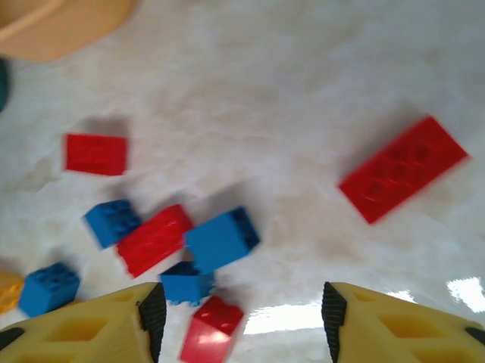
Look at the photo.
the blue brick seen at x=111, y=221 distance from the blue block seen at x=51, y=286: 4 inches
